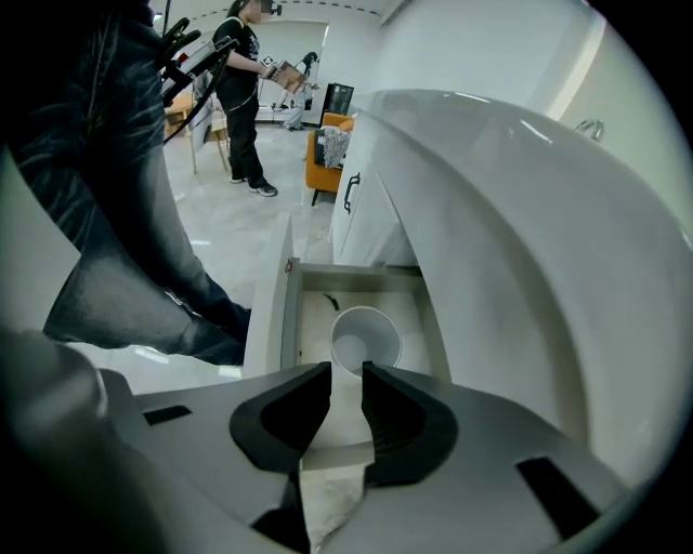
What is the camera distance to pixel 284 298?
17.2 centimetres

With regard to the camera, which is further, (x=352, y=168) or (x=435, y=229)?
(x=352, y=168)

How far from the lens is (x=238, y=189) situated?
1.259m

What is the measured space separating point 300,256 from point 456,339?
1010 millimetres

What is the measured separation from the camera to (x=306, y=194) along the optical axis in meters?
1.382

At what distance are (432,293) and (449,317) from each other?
0.105ft

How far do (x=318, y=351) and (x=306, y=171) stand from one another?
1.262 metres

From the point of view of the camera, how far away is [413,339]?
0.876 feet

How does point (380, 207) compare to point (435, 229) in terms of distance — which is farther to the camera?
point (380, 207)

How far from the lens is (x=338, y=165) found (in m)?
0.999

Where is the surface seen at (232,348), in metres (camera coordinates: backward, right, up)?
(-0.509, -0.433, -0.273)

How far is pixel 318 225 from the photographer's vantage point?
1.203m

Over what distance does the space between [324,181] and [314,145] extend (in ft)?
0.907

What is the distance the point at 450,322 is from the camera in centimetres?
12.3

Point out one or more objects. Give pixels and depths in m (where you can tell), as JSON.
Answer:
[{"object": "white cup", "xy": [366, 338]}, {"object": "open drawer", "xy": [287, 314], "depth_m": 0.174}]

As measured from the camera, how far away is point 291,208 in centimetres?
124.6

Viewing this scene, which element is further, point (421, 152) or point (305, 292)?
point (305, 292)

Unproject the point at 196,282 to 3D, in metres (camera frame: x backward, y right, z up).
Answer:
(-0.339, -0.398, -0.015)
